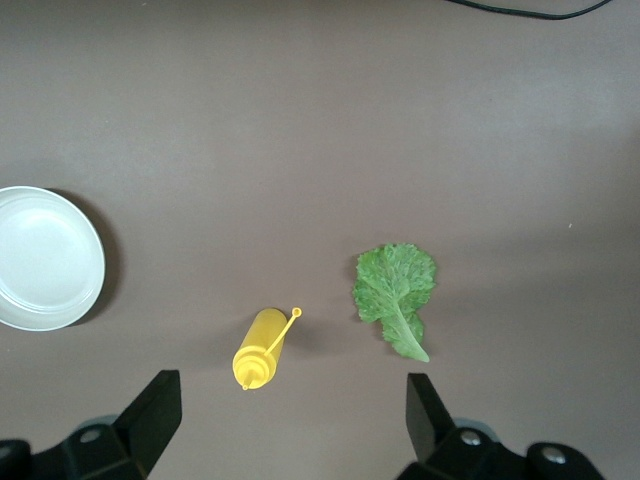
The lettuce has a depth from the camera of 52.9 cm.
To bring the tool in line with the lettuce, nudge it right.
